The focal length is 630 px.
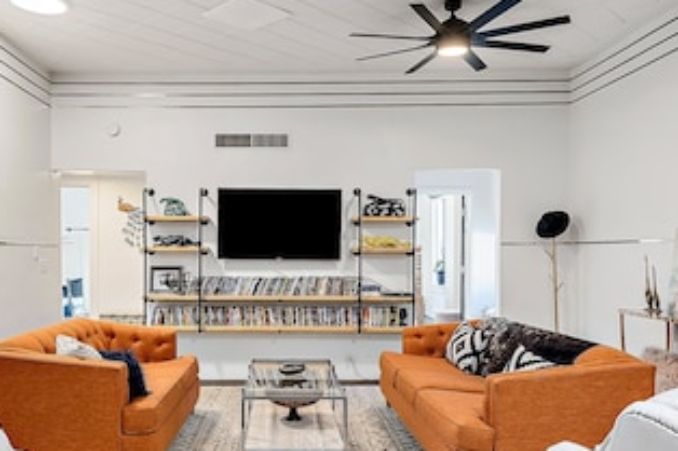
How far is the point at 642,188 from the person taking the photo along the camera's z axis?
5.64 m

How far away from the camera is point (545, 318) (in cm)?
689

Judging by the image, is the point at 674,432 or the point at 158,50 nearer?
the point at 674,432

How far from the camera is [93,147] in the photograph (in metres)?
6.52

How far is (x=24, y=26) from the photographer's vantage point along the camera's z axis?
16.9ft

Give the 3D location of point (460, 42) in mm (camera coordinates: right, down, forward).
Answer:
(847, -1298, 4669)

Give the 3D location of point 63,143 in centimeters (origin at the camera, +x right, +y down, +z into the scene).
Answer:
(-294, -87, 649)

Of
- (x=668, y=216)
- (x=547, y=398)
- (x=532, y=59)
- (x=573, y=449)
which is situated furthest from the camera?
(x=532, y=59)

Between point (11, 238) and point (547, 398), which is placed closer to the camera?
point (547, 398)

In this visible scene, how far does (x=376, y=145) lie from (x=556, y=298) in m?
2.49

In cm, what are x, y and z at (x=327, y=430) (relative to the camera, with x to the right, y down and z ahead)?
(-9, 131, 393)

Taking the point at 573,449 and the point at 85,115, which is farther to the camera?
the point at 85,115

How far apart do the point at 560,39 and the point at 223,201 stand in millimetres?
3546

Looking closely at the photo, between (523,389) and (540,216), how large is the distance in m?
3.95

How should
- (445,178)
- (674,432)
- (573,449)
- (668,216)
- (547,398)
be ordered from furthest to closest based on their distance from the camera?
(445,178)
(668,216)
(547,398)
(573,449)
(674,432)

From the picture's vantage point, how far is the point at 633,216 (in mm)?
5742

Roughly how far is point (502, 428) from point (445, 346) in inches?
85.5

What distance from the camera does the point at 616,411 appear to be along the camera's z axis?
134 inches

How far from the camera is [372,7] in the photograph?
498cm

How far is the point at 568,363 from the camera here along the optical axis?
388 centimetres

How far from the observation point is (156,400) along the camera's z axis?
3.55 metres

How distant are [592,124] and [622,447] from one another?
5.90 metres

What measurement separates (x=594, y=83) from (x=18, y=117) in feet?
18.2
